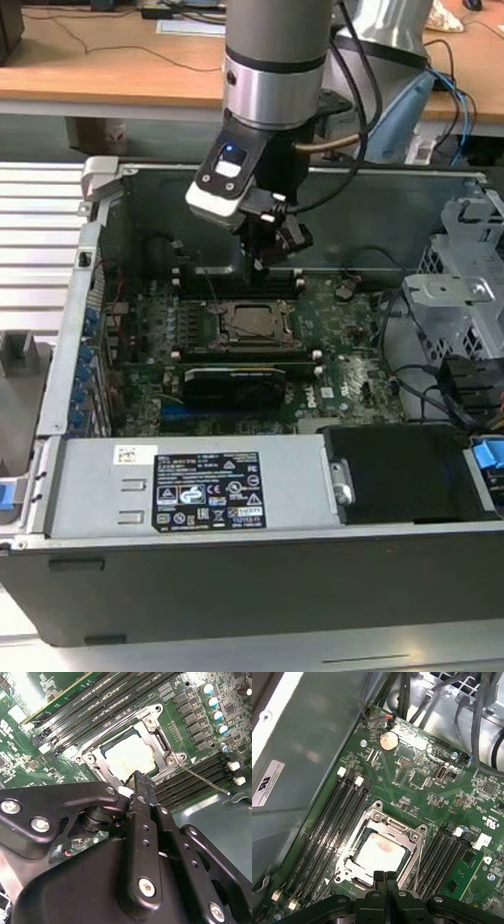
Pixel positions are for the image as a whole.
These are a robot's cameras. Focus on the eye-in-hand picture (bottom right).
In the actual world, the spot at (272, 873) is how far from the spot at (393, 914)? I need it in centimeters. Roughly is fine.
17 centimeters.
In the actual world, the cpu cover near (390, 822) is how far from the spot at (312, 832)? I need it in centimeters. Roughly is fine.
9 centimeters.
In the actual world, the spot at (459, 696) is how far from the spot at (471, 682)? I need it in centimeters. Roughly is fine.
2 centimeters.
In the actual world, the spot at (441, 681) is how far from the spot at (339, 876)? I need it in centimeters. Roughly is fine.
25 centimeters.
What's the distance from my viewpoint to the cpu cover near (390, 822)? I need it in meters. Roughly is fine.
0.22 meters.
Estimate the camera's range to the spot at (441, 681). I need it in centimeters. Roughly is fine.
24 centimeters.
